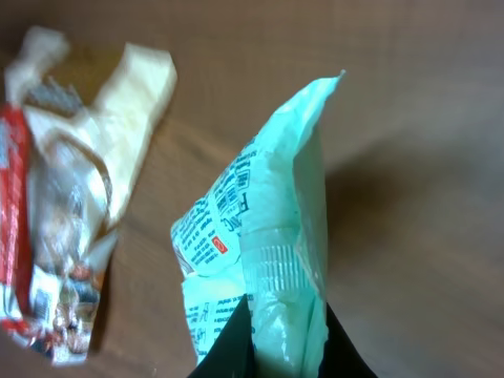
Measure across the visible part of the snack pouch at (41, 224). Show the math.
Real size ≈ 21.3 cm
Edge pixels: (8, 329), (98, 50)
Size in the image = √((98 − 8)² + (329 − 50)²) = 293 px
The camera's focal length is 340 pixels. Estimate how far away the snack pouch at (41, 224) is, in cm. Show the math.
Depth = focal length × real size / size in the image = 340 × 21.3 / 293 = 24.7 cm
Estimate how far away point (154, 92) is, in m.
0.22
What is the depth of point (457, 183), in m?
0.16
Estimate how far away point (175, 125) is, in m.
0.23
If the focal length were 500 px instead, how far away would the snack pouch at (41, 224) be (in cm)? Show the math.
Depth = focal length × real size / size in the image = 500 × 21.3 / 293 = 36.3 cm
